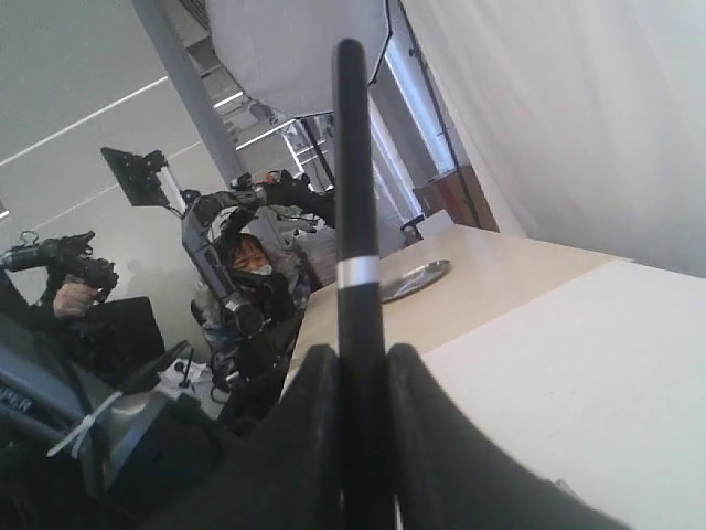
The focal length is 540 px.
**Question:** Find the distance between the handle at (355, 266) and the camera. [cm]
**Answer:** Around 11.1 centimeters.

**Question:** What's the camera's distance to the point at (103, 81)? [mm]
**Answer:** Its depth is about 3162 millimeters.

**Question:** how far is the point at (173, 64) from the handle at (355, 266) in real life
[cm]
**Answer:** roughly 363.2 centimeters

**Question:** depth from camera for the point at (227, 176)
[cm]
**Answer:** 334.9 centimeters or so.

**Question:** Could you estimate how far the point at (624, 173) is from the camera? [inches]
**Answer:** Looks like 41.3 inches.

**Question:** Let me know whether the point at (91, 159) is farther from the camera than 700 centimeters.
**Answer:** No.

